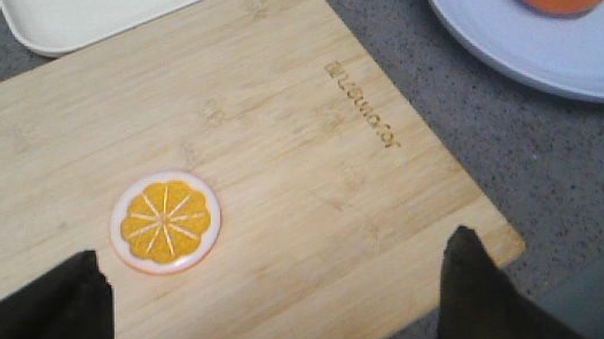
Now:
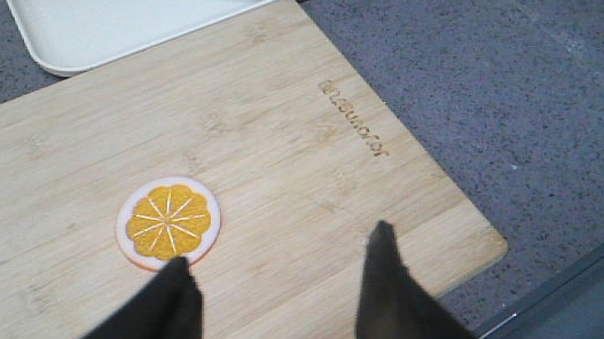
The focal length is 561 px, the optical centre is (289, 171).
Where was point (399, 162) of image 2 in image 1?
[412, 154]
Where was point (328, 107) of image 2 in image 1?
[335, 92]
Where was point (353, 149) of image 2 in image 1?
[362, 140]
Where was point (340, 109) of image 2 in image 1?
[349, 94]
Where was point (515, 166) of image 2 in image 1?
[535, 155]
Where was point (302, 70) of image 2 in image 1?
[306, 49]
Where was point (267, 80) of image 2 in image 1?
[269, 60]
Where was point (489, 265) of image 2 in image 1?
[506, 266]
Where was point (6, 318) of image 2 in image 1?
out of view
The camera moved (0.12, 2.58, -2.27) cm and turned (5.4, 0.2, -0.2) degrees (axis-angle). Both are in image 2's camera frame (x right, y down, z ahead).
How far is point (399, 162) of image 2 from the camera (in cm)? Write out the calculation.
Same point in image 1: (412, 154)
Lens distortion: small
With the camera's turn undone = (412, 154) rotated by (-5.4, -0.2, 0.2) degrees = (410, 207)
Shift in y = 207 − 162 = 45 px
Pixels from centre = 207 − 171 = 36 px
Depth = (focal length × move down − pixels from centre × move ahead) / shift = (561 × 2.58 − 36 × (-2.27)) / 45 = (1447.38 − (-81.72)) / 45 = 1529.1 / 45 = 34.0 cm
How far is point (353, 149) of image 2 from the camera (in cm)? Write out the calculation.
Same point in image 1: (362, 140)
Lens distortion: small
With the camera's turn undone = (362, 140) rotated by (-5.4, -0.2, 0.2) degrees = (360, 193)
Shift in y = 193 − 149 = 44 px
Pixels from centre = 193 − 171 = 22 px
Depth = (focal length × move down − pixels from centre × move ahead) / shift = (561 × 2.58 − 22 × (-2.27)) / 44 = (1447.38 − (-49.94)) / 44 = 1497.32 / 44 = 34.0 cm
